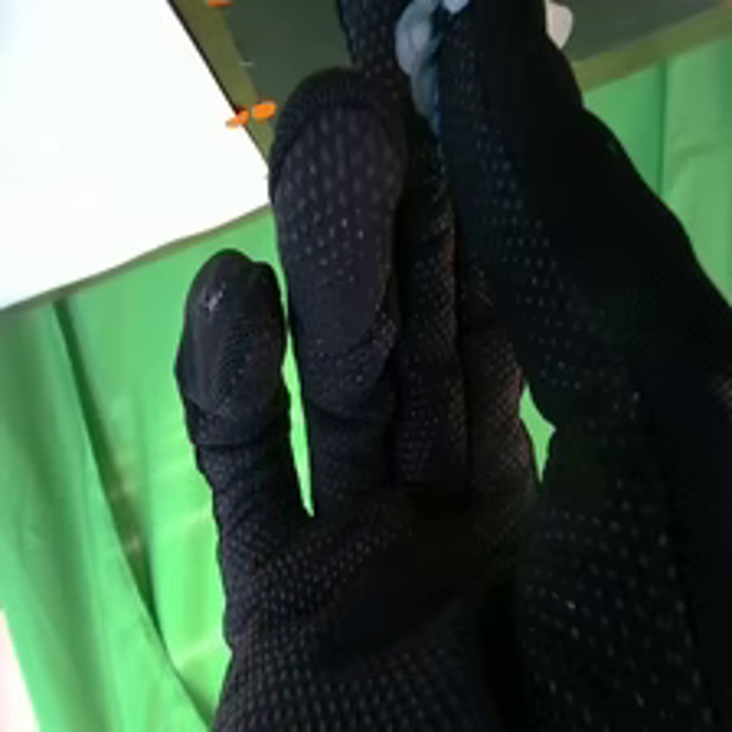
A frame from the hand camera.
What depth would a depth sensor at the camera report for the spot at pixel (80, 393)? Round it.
Its depth is about 85 centimetres.
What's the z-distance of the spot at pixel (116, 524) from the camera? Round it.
About 88 centimetres.
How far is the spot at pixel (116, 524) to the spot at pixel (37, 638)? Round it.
22 centimetres
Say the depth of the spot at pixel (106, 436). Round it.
I'd estimate 87 centimetres.
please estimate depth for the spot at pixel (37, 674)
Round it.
It's about 86 centimetres away.
